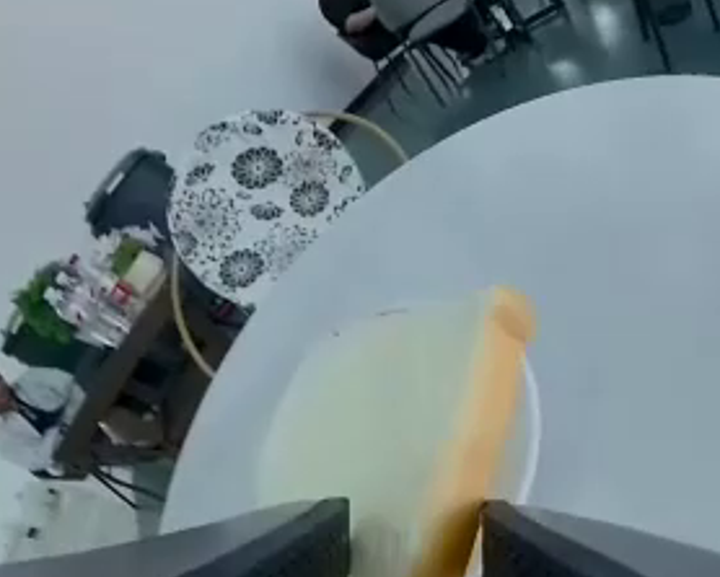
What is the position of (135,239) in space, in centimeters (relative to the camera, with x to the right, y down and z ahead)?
(-64.3, -14.5, 105.8)

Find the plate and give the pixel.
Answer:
(327, 404)

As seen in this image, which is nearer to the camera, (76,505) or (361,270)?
(361,270)

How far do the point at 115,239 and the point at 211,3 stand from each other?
240.3 centimetres

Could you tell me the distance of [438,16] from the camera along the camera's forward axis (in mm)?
1857

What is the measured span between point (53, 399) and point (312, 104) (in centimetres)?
261.1

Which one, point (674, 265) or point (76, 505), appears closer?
point (674, 265)

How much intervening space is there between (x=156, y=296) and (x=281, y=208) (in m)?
0.417

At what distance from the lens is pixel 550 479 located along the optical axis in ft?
0.415

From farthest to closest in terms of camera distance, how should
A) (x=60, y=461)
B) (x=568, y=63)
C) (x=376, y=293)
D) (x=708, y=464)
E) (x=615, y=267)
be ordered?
(x=568, y=63), (x=60, y=461), (x=376, y=293), (x=615, y=267), (x=708, y=464)

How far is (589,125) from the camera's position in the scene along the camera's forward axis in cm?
20.9

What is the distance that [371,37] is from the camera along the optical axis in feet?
7.191

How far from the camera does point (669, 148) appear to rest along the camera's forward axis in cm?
16.1

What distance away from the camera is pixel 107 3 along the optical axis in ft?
6.858

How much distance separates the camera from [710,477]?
8.9cm

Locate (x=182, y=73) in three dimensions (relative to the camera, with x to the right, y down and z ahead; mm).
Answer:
(-1231, -1470, 2432)

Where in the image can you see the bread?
[454,479]

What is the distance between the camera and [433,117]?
87.29 inches

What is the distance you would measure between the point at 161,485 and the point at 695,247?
2.376 m
